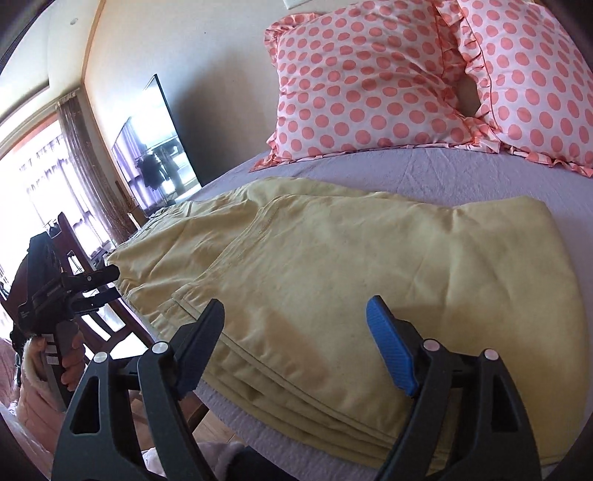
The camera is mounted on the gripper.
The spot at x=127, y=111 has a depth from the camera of 44.3 in.
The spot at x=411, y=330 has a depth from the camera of 3.2 in.
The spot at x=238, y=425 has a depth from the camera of 3.5 in.
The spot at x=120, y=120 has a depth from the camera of 49.9 in.
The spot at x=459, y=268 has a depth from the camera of 4.9 in.
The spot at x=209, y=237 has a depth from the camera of 10.7 in.
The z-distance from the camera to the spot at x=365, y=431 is 2.8 in.
